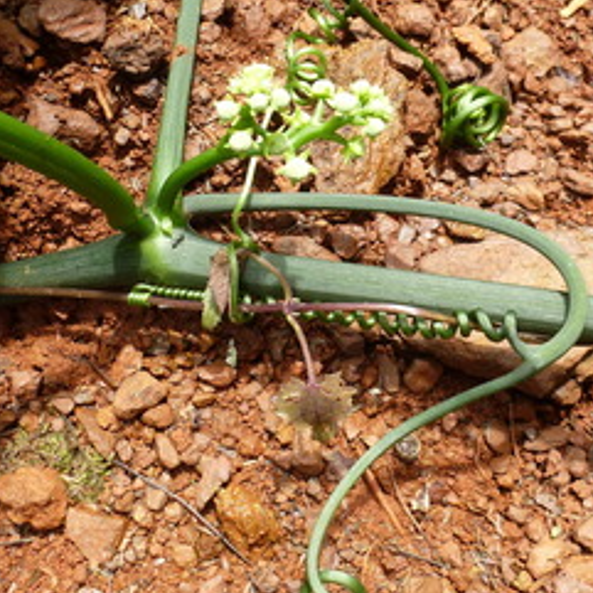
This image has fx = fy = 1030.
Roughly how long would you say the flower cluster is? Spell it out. Three centimetres
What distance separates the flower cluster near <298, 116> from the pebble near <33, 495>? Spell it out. Ten centimetres
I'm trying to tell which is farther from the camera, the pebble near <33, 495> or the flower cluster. The pebble
